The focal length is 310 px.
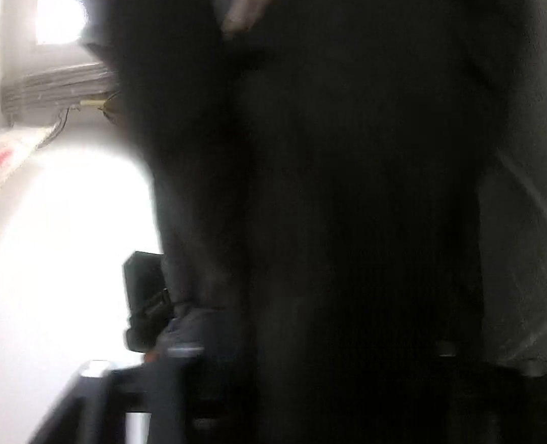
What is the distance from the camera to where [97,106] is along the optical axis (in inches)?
88.09

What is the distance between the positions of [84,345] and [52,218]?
0.830 metres

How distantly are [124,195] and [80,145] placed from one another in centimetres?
74.6

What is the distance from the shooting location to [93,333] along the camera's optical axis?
115.8cm

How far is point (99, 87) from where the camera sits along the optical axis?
7.141 feet

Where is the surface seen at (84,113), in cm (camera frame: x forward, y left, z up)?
(228.1, 171.0, 93.0)

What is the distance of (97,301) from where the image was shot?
1.278 metres

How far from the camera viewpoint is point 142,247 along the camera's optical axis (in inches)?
61.66

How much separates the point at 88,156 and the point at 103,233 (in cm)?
78.9

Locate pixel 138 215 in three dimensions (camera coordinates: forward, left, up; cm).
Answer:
(172.9, 80.2, 3.6)

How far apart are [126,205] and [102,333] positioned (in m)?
0.831

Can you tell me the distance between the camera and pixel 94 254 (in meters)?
1.452

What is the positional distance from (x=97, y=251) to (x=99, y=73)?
62.43 inches

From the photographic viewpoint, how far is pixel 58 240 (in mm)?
1424

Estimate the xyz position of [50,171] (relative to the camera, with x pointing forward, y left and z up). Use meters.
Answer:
(1.759, 1.583, 0.336)

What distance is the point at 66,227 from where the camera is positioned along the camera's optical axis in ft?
4.915

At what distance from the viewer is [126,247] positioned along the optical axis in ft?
5.034
